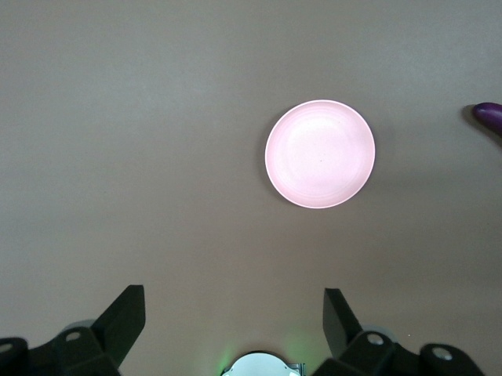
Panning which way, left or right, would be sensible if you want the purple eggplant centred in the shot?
right
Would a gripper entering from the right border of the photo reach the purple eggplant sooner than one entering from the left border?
yes
